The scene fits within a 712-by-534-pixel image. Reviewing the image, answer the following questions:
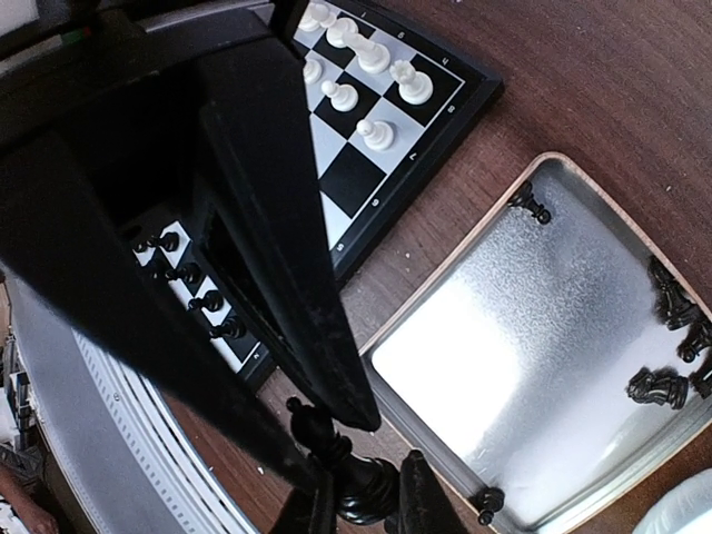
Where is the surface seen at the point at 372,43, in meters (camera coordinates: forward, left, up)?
(0.184, -0.006, 0.121)

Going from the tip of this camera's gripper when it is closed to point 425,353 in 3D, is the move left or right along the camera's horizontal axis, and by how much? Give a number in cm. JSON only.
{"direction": "right", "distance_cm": 3.4}

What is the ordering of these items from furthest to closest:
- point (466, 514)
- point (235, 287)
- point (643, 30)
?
1. point (466, 514)
2. point (643, 30)
3. point (235, 287)

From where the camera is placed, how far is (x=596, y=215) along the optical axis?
0.164 meters

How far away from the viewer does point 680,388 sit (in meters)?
0.133

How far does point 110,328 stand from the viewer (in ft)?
0.140

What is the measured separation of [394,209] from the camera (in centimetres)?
19.5

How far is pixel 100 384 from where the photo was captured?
381 millimetres

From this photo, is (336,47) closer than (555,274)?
No

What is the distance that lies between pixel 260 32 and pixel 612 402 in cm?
21.9

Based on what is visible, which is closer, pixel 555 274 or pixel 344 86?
pixel 555 274

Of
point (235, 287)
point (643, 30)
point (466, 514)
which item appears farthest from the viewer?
point (466, 514)

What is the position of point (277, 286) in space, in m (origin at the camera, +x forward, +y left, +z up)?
(0.061, 0.014, -0.004)

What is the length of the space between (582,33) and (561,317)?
0.157m

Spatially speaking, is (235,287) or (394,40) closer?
(235,287)

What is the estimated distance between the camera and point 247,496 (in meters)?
0.281

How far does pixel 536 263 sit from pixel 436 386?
0.088 m

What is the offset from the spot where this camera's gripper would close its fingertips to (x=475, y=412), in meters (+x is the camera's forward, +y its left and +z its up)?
(0.104, -0.063, -0.029)

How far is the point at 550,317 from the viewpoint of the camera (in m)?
0.177

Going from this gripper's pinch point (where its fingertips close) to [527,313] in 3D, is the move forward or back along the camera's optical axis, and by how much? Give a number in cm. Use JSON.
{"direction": "forward", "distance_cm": 9.0}

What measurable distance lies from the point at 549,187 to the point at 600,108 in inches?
2.11

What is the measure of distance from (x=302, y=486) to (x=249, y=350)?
0.185m

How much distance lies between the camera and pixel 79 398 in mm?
423

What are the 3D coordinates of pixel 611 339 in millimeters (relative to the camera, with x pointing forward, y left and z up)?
(163, -129, -39)

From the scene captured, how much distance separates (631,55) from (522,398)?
7.84 inches

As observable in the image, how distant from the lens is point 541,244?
0.177 meters

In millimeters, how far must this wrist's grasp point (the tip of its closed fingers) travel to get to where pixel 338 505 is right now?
16
